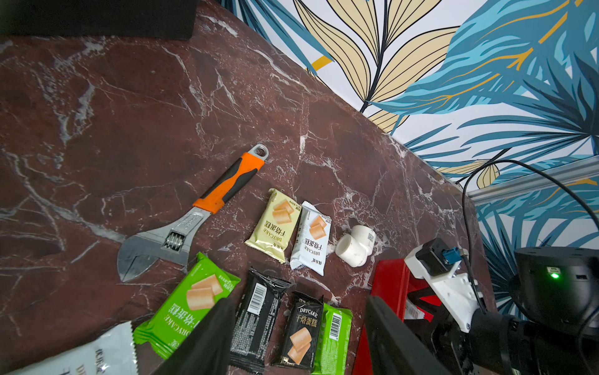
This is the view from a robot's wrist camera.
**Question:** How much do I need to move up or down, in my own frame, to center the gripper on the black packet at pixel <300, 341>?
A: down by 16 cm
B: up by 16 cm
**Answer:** A: down by 16 cm

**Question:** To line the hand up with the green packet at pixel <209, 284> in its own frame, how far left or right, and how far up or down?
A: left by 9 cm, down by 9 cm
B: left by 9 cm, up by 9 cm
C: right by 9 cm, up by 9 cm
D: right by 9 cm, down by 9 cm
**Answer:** A: left by 9 cm, down by 9 cm

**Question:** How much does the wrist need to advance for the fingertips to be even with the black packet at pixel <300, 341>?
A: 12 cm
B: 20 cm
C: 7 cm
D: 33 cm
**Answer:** C: 7 cm

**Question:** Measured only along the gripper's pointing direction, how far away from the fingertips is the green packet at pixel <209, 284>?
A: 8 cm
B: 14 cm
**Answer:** A: 8 cm

